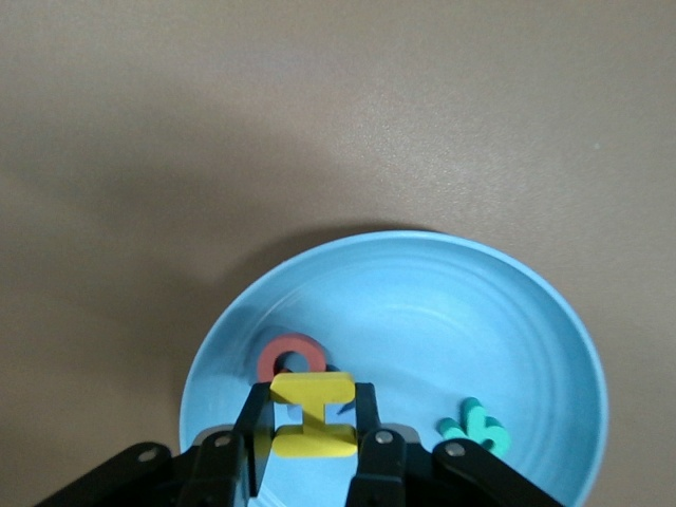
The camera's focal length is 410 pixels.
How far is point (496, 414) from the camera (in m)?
0.209
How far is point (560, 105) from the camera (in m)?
0.183
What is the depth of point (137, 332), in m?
0.198
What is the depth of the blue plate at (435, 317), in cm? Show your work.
Actual size ~ 17.7 cm
Opposite edges: (213, 327), (604, 384)
Size in the image = sqrt((604 - 213)**2 + (384 - 327)**2) = 395 px
Depth = focal length * actual size / size in the image = 410 * 17.7 / 395 = 18.4 cm
